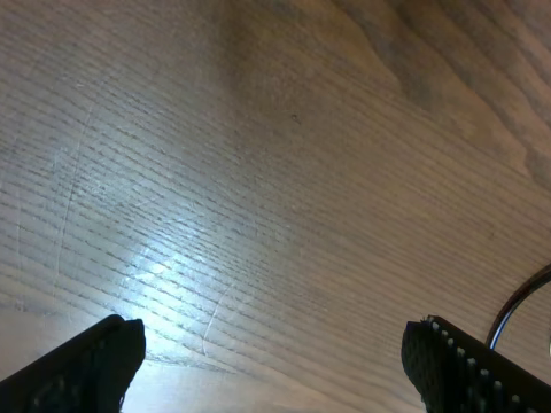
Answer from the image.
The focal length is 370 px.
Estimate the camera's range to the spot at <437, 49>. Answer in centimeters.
17.0 cm
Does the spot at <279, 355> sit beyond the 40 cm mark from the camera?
no
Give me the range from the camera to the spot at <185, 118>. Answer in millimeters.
168 mm
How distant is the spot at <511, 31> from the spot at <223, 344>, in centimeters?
21.8 cm
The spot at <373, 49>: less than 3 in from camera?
no
